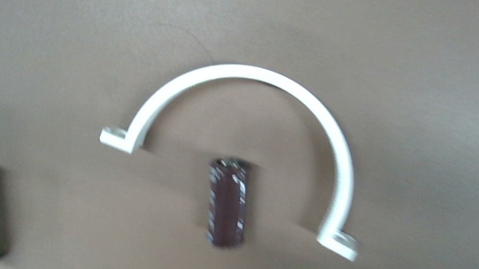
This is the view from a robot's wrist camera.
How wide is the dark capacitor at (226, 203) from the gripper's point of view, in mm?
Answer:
26 mm
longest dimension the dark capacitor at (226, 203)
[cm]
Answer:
6.6 cm
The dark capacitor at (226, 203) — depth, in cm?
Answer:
24.2 cm
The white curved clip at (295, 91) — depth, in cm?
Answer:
21.7 cm
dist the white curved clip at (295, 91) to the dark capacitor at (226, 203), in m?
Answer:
0.088 m
